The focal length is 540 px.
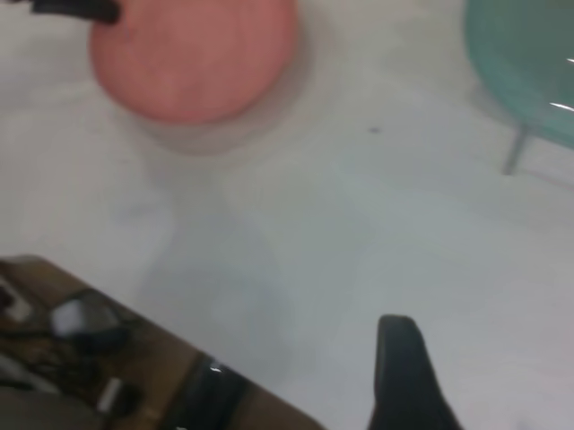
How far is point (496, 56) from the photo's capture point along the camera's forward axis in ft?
1.41

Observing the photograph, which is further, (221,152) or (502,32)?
(221,152)

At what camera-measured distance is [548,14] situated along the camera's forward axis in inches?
15.35

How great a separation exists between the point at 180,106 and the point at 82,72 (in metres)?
0.17

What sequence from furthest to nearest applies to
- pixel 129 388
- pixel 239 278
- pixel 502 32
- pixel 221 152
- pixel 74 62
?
pixel 129 388 > pixel 74 62 > pixel 221 152 > pixel 239 278 > pixel 502 32

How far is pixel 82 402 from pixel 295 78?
1260mm

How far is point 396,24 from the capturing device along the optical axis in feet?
1.72

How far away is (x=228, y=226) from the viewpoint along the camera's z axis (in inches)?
19.42

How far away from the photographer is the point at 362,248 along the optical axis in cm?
45.1

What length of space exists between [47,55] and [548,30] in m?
0.53

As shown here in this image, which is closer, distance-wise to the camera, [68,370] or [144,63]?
[144,63]

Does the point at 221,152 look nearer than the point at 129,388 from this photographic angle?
Yes

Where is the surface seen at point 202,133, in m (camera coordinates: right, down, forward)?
(-0.079, -0.086, 0.539)

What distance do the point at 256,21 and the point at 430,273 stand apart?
0.949ft

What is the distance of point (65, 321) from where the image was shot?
61.16 inches

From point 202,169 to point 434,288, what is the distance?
241mm

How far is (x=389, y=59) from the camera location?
1.681 feet

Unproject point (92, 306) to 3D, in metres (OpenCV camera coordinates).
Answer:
(-0.534, 0.247, 1.550)

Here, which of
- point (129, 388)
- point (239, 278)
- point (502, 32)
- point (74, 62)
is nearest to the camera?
point (502, 32)

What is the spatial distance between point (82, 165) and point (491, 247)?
0.40m

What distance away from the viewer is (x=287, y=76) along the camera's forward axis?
0.54 meters

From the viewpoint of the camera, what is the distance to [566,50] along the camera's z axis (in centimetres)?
40.3

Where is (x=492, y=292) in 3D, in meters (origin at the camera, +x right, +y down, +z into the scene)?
(0.158, 0.055, 0.411)
